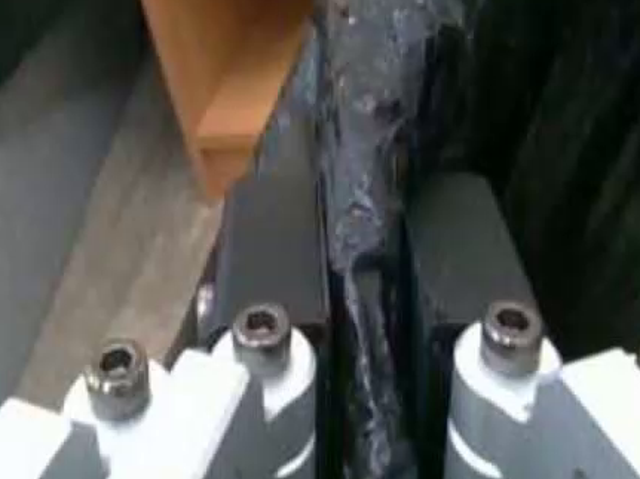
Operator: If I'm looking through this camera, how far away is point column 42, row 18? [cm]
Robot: 68.4 cm.
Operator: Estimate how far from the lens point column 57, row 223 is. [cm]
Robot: 74.6 cm.
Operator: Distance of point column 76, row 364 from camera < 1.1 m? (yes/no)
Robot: Yes.
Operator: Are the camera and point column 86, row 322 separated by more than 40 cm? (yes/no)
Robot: Yes.
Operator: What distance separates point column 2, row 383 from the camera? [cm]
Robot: 64.5 cm.
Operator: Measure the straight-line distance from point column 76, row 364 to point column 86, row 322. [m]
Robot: 0.042 m.
